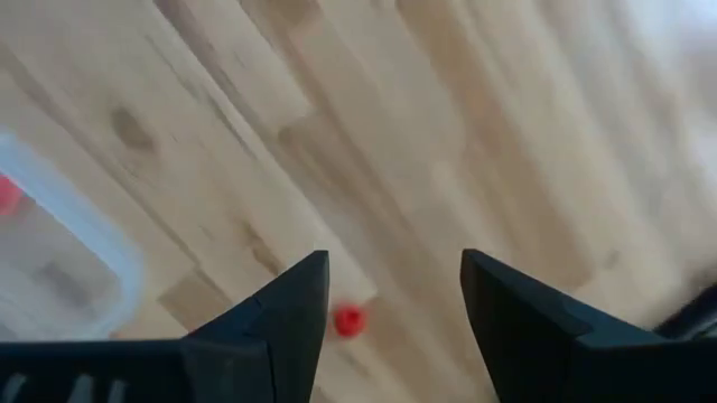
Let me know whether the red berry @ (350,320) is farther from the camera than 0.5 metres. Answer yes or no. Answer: no
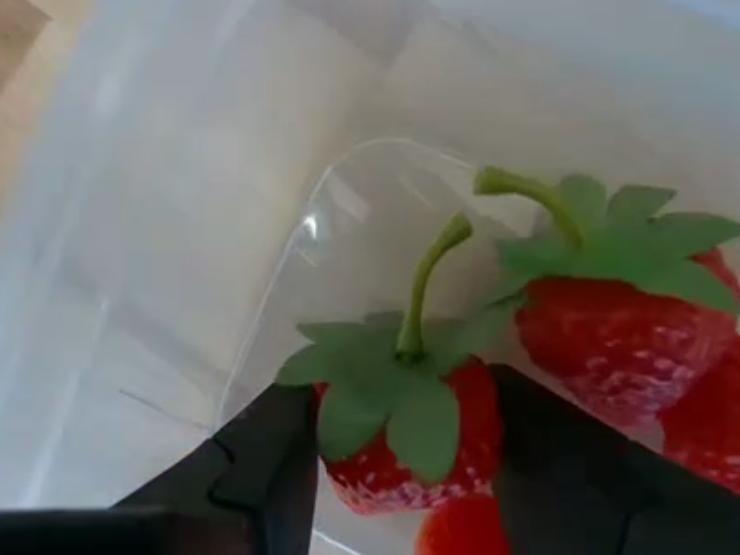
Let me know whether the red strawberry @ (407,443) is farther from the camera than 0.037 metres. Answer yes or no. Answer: yes
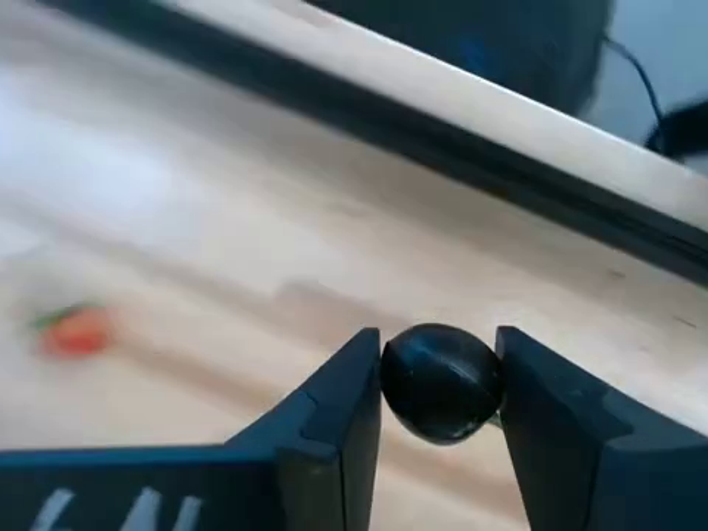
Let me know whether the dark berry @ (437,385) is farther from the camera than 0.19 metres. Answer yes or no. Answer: no
